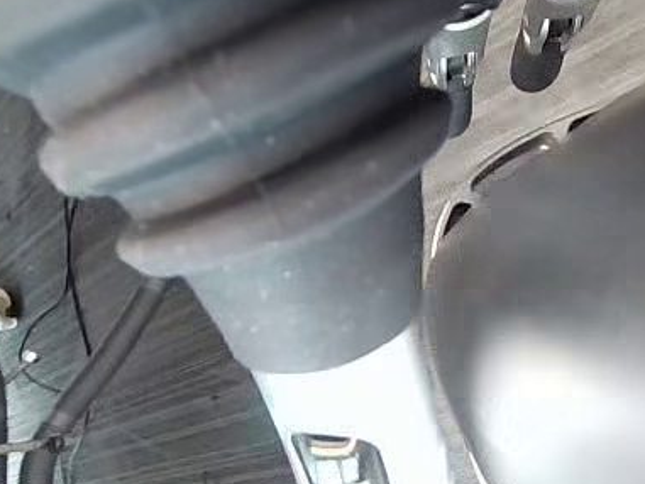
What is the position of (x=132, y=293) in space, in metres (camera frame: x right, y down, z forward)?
(-0.339, 0.093, 0.890)

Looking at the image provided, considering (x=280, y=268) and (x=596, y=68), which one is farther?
(x=596, y=68)

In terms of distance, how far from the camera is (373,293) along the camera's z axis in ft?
0.239

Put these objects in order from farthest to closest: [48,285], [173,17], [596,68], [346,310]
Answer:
[48,285] > [596,68] > [346,310] > [173,17]

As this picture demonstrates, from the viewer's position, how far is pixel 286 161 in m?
0.062

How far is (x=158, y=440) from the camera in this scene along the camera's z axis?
87.2 centimetres

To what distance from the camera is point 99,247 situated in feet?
3.038

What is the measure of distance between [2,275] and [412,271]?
1.207 metres

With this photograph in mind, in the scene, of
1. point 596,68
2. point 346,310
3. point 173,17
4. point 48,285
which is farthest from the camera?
point 48,285

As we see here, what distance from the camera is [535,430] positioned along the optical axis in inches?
2.89

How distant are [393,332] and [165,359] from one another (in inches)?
33.69

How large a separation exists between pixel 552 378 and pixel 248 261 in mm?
45

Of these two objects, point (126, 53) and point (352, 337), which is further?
point (352, 337)

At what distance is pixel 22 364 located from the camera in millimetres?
1042

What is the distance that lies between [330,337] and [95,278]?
3.149 feet

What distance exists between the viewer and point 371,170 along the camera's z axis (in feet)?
0.213

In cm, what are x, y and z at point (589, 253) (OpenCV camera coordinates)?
(4.0, 0.2, 8.1)

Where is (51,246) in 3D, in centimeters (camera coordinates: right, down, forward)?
(-53.7, 0.9, 98.3)

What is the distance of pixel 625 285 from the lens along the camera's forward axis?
7.2 cm

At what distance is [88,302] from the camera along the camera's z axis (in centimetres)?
94.3

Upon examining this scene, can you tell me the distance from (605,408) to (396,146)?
0.043 m

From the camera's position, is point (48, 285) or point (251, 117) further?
point (48, 285)
